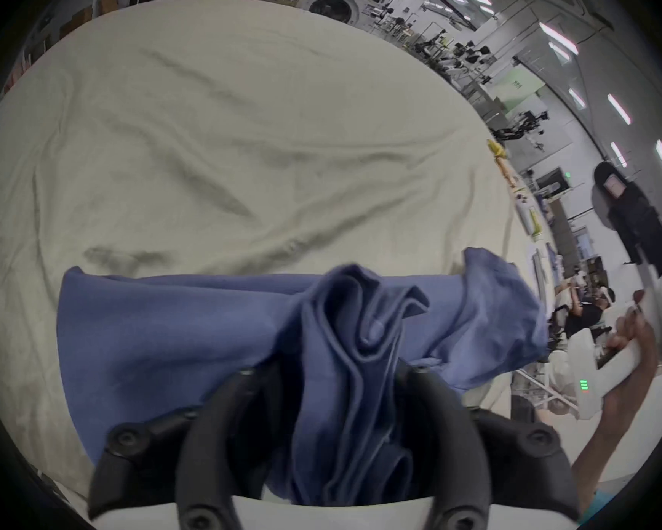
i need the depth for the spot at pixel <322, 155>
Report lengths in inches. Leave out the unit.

6.7

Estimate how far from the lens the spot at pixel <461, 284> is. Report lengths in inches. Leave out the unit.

5.7

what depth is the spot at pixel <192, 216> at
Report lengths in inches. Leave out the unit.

4.5

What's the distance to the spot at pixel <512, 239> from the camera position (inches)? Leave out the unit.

14.1

